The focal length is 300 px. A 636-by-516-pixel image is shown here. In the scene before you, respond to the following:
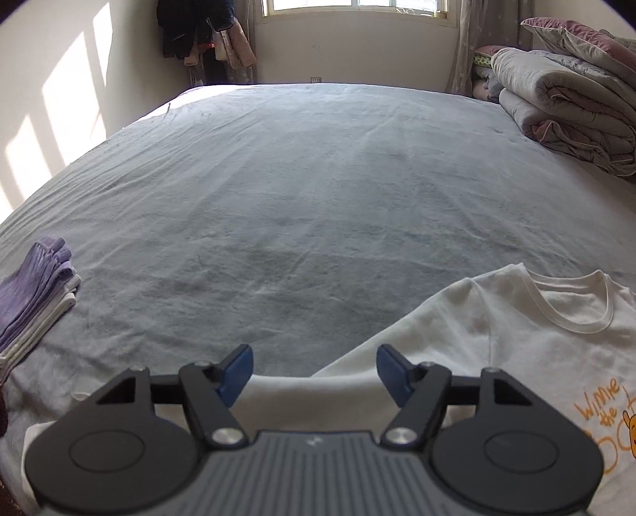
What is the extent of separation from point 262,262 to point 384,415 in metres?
0.194

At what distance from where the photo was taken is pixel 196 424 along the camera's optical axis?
2.64 inches

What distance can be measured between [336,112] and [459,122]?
0.356 meters

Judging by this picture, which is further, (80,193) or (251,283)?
(80,193)

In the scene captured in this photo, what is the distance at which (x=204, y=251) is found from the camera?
322mm

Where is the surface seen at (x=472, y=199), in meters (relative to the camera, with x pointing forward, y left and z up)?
(0.386, -0.236, 0.120)

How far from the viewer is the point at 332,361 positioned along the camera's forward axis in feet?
0.729

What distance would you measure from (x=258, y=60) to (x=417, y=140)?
2.098 m

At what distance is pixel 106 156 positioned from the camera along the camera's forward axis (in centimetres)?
67.4

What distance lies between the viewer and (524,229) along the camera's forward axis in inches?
13.12

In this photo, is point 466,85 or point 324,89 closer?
point 324,89

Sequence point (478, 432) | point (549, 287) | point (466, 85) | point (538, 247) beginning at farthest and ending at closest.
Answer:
point (466, 85)
point (538, 247)
point (549, 287)
point (478, 432)

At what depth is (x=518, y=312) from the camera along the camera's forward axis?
237 millimetres

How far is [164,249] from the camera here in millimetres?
328

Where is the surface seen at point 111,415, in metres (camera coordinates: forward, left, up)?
(0.058, 0.053, -0.036)

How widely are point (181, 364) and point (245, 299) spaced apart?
8.5cm

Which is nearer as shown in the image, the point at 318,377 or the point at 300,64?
the point at 318,377

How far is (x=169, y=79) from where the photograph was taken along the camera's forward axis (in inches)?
67.82

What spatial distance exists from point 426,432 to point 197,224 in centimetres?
36.6

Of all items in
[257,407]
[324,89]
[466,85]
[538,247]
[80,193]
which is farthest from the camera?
[466,85]

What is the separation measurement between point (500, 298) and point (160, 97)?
242.8cm

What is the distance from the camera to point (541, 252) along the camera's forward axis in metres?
0.299

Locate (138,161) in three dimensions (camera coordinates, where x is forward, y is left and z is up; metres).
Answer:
(0.585, 0.421, 0.284)
